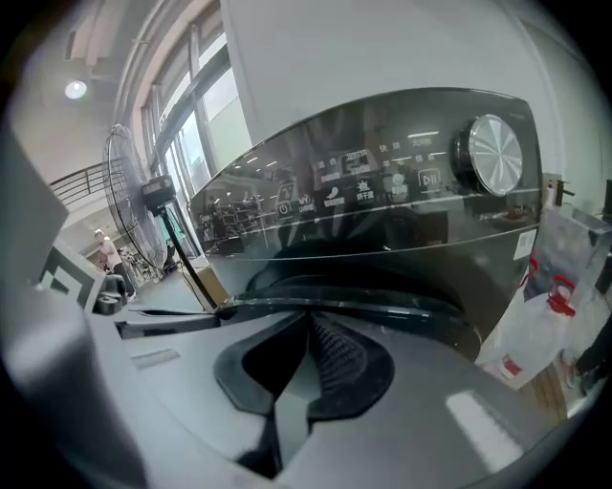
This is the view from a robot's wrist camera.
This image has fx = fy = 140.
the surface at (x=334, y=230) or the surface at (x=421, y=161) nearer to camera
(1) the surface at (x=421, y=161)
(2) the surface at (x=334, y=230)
1
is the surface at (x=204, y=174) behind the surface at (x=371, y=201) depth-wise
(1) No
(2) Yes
2
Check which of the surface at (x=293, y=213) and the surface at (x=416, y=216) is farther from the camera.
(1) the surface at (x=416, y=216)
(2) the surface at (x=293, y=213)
2
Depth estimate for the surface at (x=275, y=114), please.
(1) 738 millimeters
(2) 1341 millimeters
1
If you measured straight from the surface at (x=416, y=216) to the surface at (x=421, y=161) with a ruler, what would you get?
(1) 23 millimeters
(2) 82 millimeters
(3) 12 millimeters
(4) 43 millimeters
4
